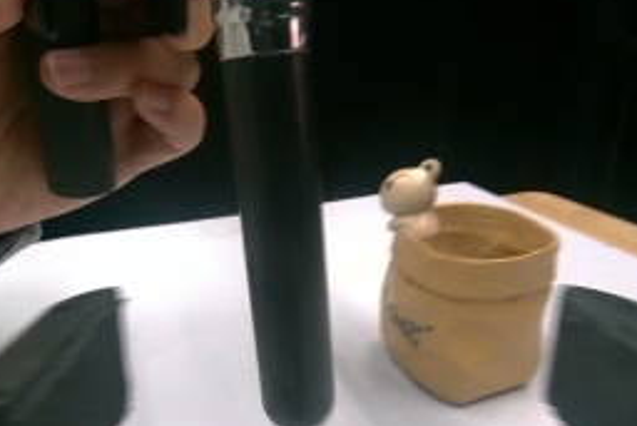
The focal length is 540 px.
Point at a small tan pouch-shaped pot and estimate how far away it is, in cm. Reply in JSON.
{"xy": [469, 277], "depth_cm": 22.8}
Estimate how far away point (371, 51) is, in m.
1.00
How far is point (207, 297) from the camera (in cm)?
37.4
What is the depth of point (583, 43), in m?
1.20
